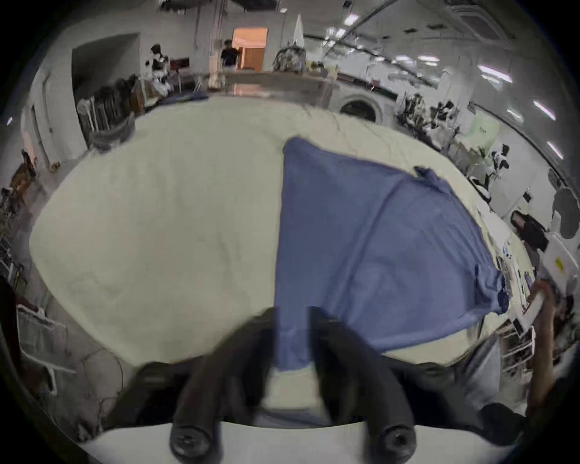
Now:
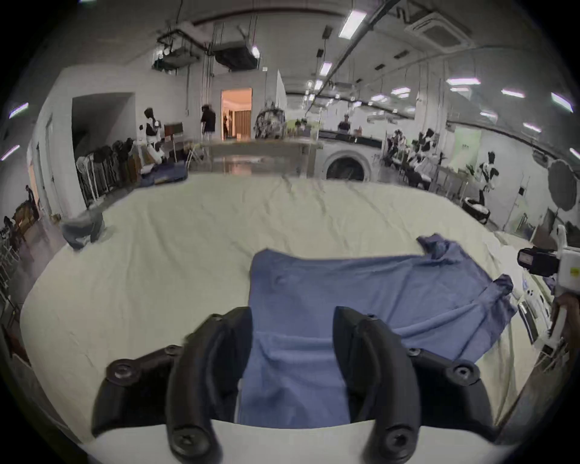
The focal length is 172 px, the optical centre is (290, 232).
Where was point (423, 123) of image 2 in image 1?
[445, 95]
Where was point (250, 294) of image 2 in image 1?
[285, 164]
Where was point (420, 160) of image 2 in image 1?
[433, 127]
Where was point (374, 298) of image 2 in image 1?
[376, 183]
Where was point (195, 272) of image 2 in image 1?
[236, 147]
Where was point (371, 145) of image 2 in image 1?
[387, 96]
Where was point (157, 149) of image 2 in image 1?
[163, 83]
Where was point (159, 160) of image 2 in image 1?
[165, 93]
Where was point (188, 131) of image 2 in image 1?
[196, 65]
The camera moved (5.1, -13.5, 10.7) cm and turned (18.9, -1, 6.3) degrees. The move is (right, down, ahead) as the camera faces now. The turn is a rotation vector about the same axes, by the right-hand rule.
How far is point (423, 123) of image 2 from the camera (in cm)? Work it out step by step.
Match in image 1: (445, 95)
Lens distortion: too large to triangulate
Depth by eye ≈ 420.8 cm
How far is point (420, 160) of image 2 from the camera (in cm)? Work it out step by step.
Match in image 1: (433, 127)
Lens distortion: too large to triangulate
Depth by eye ≈ 330.6 cm
